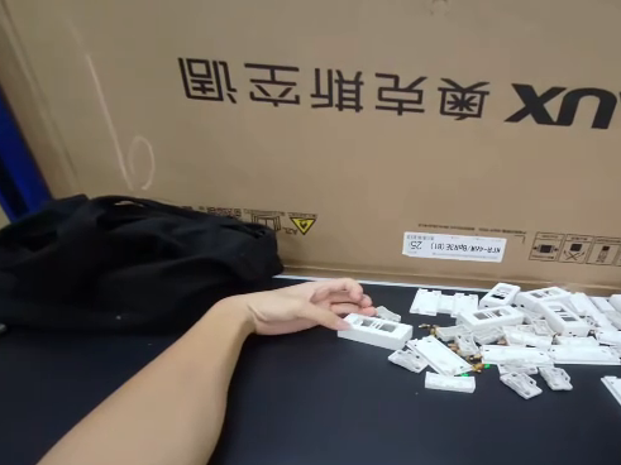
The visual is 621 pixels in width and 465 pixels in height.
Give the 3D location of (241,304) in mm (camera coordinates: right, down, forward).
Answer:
(-67, 99, 427)

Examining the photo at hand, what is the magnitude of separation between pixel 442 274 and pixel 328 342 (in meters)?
0.251

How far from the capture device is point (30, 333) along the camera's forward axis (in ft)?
1.663

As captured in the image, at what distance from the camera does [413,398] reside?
31.9cm

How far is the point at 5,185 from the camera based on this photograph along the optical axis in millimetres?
640

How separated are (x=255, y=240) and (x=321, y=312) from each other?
5.63 inches

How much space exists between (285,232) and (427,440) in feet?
1.344

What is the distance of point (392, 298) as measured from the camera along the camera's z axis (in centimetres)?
52.4

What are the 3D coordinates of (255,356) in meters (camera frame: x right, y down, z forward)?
(-0.056, 0.168, 0.415)

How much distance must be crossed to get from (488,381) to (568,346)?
129mm

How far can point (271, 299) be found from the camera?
427 millimetres

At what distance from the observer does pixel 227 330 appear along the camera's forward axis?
1.266 feet

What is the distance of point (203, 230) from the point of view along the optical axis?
1.583ft

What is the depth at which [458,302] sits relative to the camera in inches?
19.70

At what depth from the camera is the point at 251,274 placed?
47.0cm

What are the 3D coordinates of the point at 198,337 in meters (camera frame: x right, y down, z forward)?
(-0.093, 0.122, 0.367)
